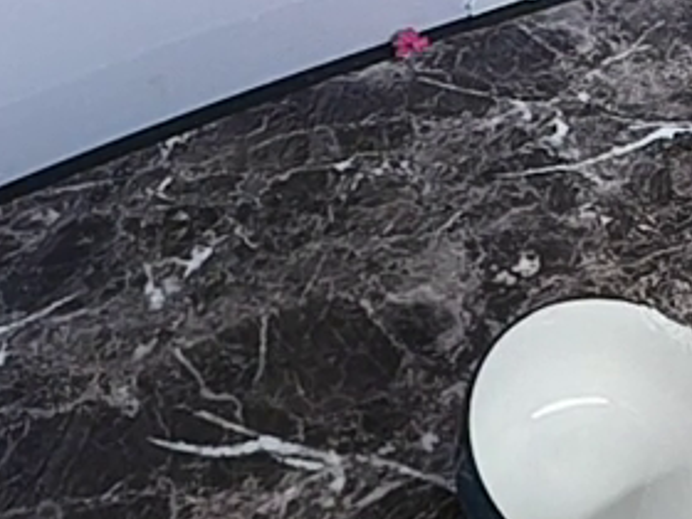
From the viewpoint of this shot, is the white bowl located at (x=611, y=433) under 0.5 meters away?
Yes.
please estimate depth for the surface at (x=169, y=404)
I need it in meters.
Approximately 0.35 meters.
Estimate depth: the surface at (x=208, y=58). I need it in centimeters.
That's 48 centimeters.
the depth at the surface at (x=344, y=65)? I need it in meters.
Approximately 0.53 meters.
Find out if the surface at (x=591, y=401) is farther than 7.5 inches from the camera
Yes.
